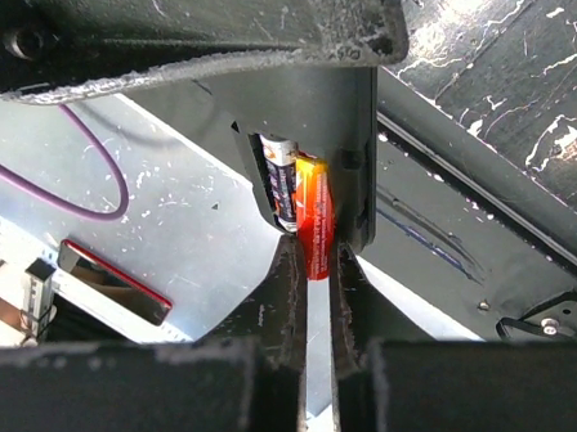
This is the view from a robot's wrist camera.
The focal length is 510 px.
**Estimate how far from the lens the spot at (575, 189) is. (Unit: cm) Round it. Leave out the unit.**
32

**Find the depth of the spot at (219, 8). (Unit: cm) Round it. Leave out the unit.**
8

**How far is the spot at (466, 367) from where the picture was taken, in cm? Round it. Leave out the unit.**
3

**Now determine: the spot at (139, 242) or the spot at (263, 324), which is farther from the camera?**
spot at (139, 242)

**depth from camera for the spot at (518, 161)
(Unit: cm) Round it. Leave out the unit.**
32

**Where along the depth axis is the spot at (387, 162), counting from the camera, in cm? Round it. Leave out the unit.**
37

